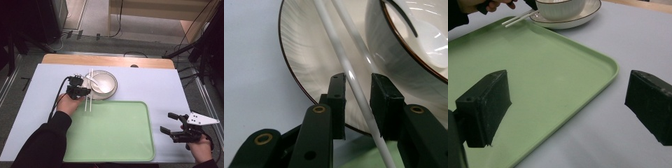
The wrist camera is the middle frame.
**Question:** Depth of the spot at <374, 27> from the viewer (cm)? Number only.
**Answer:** 8.6

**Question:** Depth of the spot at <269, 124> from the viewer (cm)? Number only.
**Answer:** 12.1

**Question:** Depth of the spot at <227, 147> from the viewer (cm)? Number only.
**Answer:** 11.3

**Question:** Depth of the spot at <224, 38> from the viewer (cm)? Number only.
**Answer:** 13.9

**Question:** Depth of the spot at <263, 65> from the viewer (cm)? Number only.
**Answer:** 13.6

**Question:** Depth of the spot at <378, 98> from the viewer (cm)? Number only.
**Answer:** 7.9

